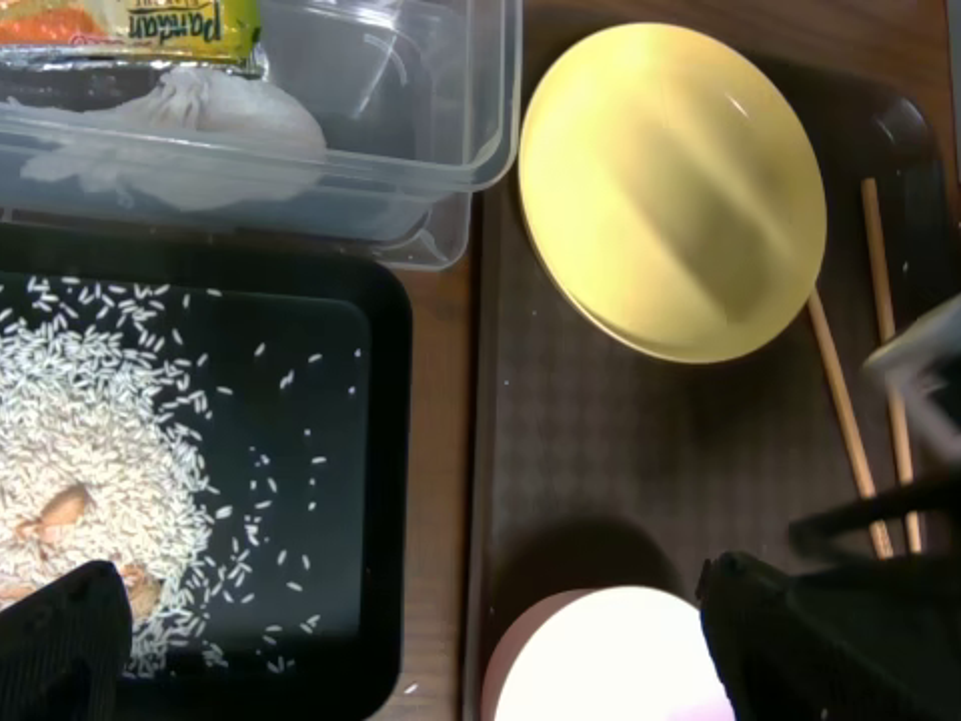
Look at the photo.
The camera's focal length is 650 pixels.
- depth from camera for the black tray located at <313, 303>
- The camera sees the black tray located at <313, 303> at a depth of 305 mm.
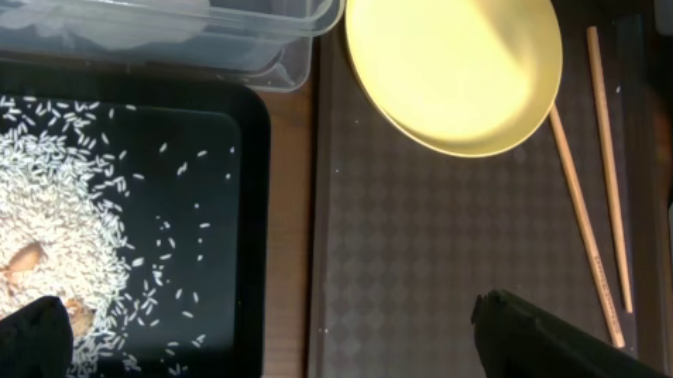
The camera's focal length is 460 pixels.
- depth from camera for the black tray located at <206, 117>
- The camera sees the black tray located at <206, 117> at a depth of 306 mm.
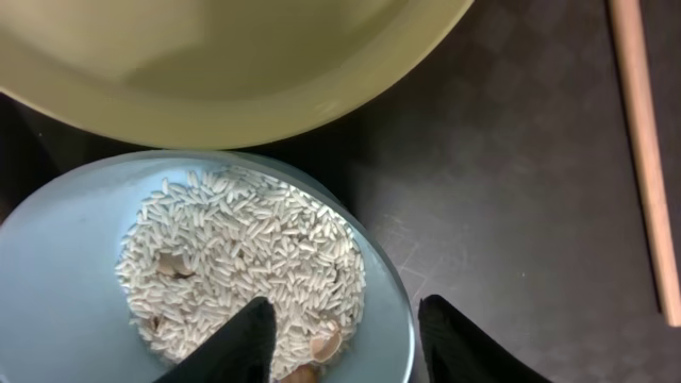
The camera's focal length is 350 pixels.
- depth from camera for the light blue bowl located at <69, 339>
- The camera sees the light blue bowl located at <69, 339> at a depth of 115 mm.
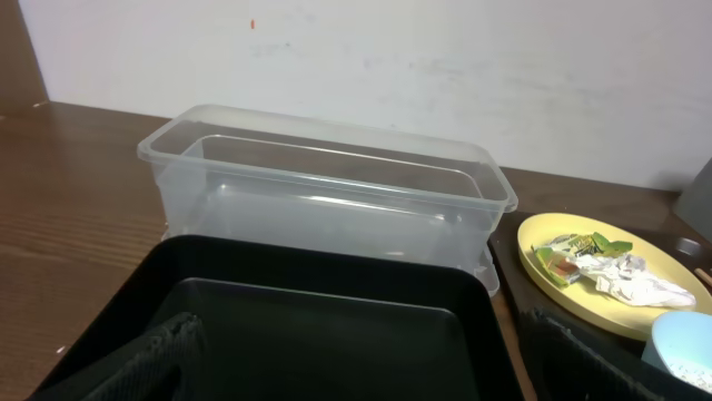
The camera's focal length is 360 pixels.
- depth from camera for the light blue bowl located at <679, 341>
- The camera sees the light blue bowl located at <679, 341> at a depth of 289 mm.
